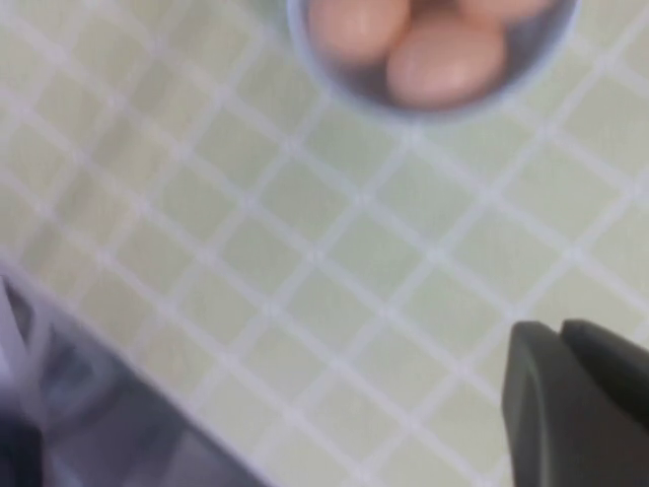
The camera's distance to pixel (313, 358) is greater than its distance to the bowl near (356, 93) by 2.1 inches.
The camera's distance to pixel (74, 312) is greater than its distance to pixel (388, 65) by 3.5 inches.
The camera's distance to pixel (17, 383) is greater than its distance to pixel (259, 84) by 2.1 inches.
